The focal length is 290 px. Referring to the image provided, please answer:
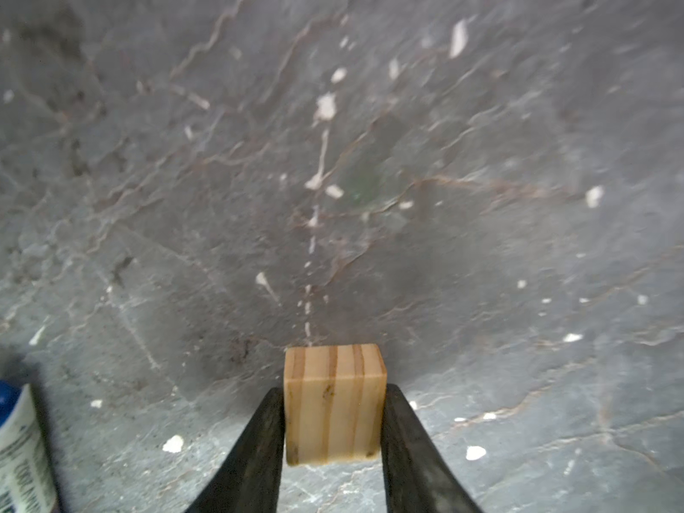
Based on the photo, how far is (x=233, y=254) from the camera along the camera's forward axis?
81 mm

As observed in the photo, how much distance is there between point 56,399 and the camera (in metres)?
0.09

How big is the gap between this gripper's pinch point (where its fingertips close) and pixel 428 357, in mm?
37

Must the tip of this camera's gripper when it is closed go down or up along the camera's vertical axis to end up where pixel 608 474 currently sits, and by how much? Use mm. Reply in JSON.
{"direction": "down", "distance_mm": 42}

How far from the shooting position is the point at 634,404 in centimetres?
12.2

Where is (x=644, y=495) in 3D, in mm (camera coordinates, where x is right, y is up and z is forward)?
(138, -102, 142)

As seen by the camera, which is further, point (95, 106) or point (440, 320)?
point (440, 320)

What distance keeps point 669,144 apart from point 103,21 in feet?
0.51

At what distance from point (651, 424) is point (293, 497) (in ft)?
0.49

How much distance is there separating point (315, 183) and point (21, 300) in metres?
0.09

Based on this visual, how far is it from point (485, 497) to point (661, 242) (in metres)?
0.11

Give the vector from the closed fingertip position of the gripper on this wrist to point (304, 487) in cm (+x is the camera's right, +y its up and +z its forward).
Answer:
(-1.0, -3.6, 1.7)

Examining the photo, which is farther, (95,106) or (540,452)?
(540,452)

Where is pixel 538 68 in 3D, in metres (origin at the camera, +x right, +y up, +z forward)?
(0.053, 0.047, 0.077)

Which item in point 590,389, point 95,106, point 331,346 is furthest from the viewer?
point 590,389

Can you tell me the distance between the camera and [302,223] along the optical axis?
0.08 meters

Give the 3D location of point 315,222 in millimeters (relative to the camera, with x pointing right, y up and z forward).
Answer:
(-8, 9, 82)

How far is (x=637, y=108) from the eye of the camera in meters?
0.08

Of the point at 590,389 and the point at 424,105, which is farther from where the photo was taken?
the point at 590,389

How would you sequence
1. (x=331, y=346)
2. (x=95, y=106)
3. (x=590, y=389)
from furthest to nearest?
(x=590, y=389), (x=331, y=346), (x=95, y=106)

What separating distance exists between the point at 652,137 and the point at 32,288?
18.3 cm

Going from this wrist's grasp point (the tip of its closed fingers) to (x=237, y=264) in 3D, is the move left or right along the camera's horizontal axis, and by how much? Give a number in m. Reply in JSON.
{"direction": "left", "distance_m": 0.026}

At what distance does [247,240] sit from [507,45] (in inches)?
3.32

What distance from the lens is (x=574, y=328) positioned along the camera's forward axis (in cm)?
10.6

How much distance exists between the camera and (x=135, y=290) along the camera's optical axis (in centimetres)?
8.1

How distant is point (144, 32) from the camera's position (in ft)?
0.20

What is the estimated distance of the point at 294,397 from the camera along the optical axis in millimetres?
85
